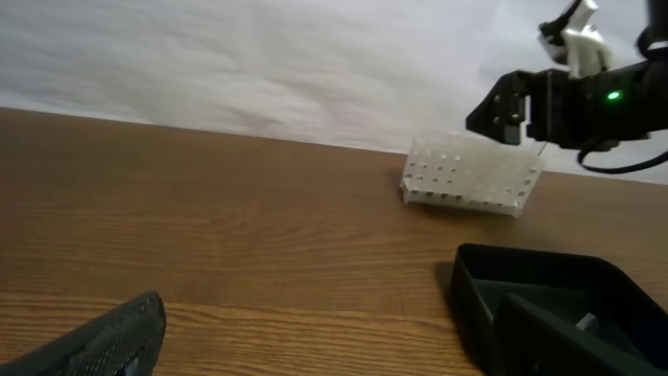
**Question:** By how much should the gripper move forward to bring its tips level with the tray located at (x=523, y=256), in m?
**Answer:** About 0.231 metres, forward only.

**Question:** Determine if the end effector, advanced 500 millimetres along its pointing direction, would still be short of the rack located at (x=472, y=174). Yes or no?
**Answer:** No.

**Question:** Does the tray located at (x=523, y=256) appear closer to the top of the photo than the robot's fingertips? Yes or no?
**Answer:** Yes.

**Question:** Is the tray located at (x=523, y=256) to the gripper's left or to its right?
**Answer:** The answer is right.

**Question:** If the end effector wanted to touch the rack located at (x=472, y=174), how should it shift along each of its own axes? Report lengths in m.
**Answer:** Using the gripper's own axes, the move from the fingertips to the rack located at (x=472, y=174) is 0.181 metres right, 0.121 metres down and 0.376 metres forward.

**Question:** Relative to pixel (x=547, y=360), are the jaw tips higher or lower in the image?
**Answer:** The jaw tips are higher in the image.

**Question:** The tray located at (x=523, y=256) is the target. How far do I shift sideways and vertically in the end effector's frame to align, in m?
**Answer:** Aligning the claw with the tray located at (x=523, y=256) in gripper coordinates takes 0.195 metres right and 0.150 metres down.

